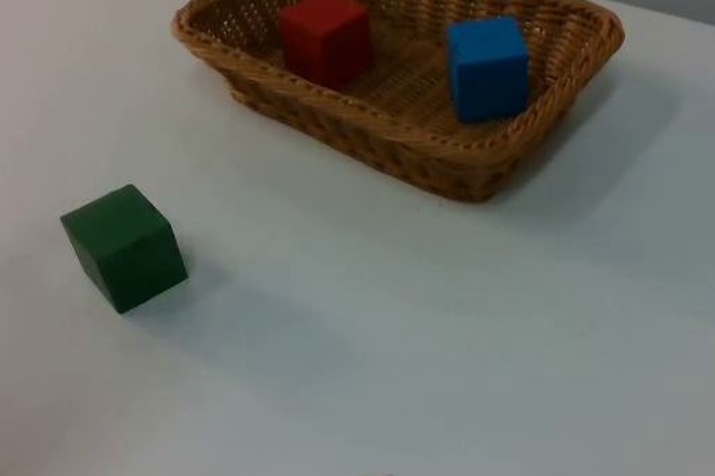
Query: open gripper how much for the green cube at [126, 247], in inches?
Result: 2.4 in
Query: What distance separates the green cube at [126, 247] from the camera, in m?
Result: 0.494 m
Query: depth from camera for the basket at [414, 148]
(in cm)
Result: 53.0 cm
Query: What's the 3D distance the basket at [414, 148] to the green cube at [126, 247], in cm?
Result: 18.5 cm
